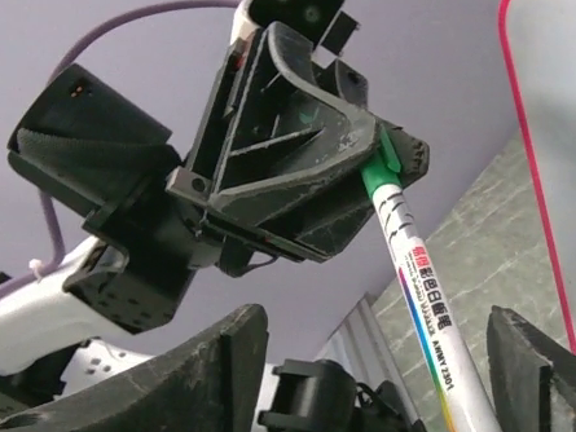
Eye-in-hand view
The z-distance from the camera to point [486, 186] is 28 in.
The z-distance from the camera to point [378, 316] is 30 in.
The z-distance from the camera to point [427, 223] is 31 in.
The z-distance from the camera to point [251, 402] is 5 in.
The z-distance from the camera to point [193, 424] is 4 in.
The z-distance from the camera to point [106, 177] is 12 in.
